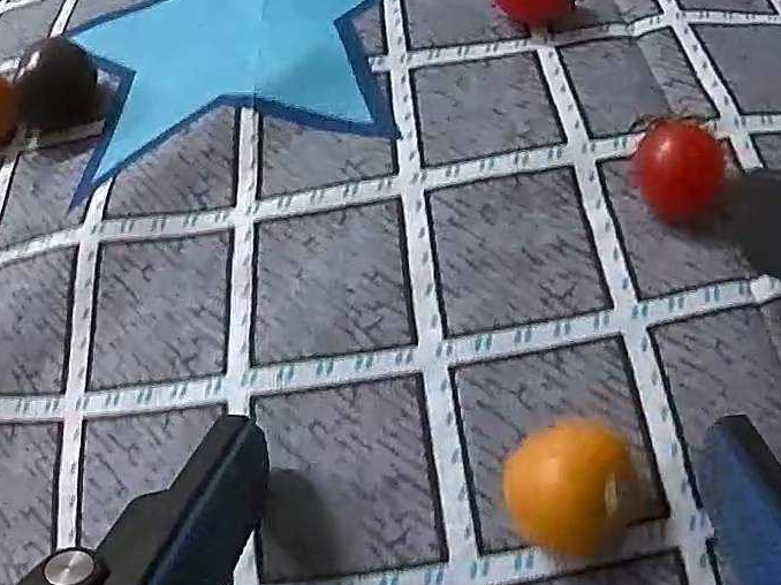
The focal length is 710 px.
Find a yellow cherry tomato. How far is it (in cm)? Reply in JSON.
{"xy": [574, 487], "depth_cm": 10.3}
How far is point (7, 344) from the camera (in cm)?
13.7
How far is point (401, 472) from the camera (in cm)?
12.2
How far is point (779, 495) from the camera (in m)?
0.09
